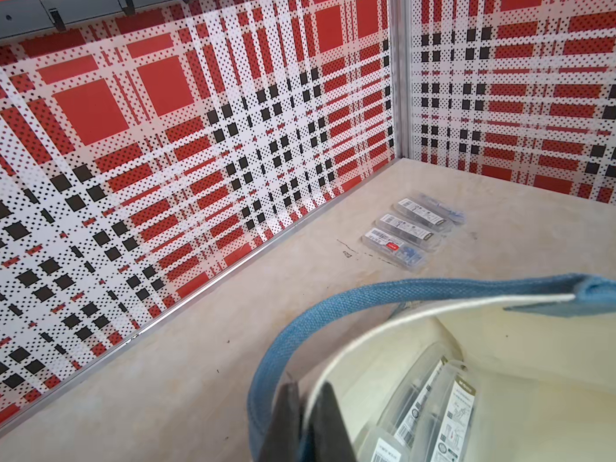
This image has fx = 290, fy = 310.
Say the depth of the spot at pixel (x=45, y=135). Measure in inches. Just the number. 16.3
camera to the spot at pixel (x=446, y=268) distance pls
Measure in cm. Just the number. 50.8
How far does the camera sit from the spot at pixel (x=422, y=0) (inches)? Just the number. 26.7
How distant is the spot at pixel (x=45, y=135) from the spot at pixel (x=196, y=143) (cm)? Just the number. 21.7
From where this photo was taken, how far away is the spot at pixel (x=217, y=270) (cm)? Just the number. 67.6
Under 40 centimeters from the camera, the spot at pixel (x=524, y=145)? Nope
